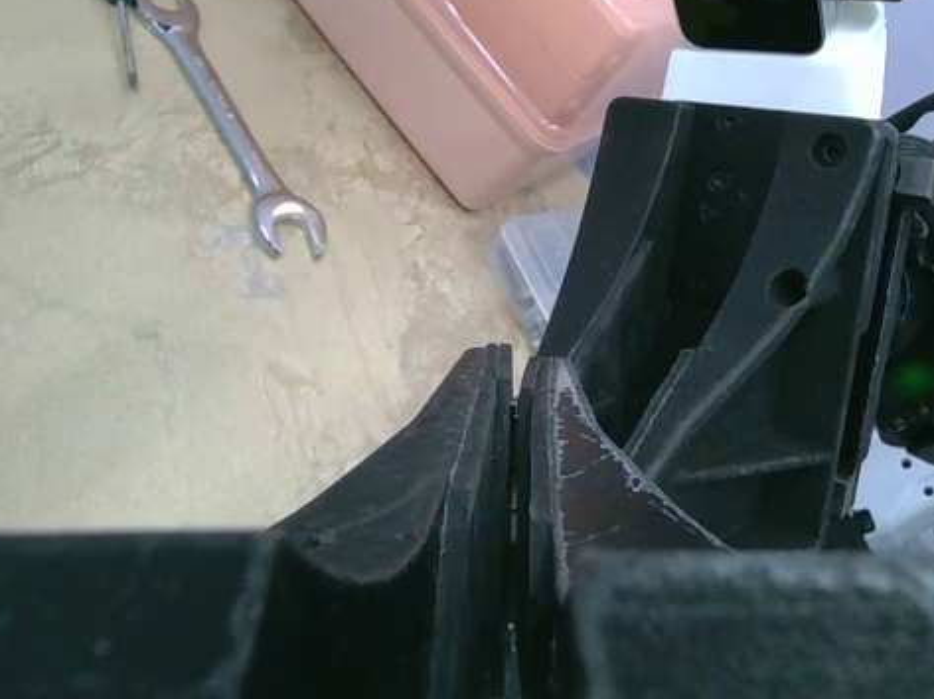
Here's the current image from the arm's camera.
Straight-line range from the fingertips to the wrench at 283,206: 44 centimetres.
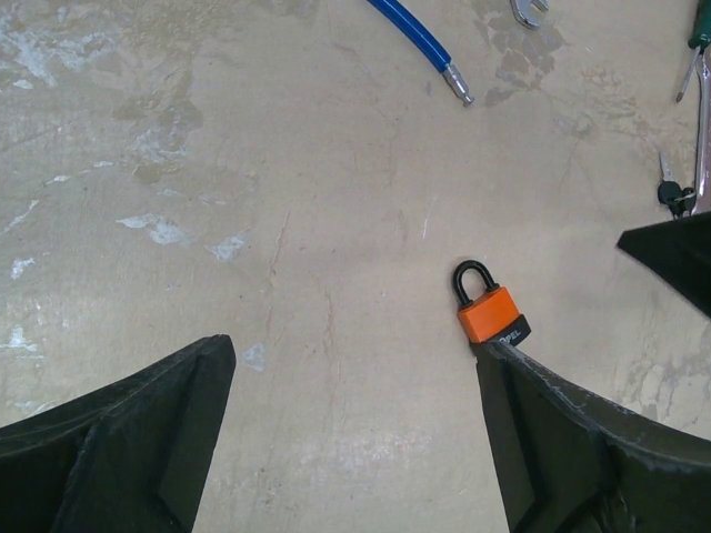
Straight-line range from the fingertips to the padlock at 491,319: 22 centimetres.
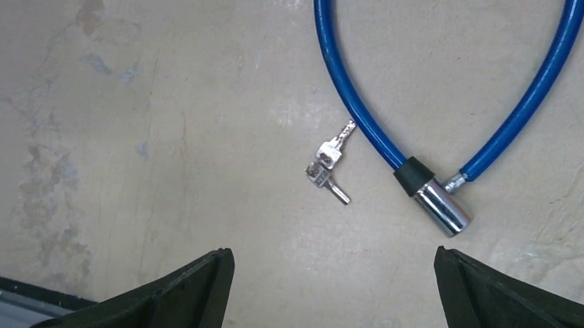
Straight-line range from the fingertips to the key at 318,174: 15 centimetres.
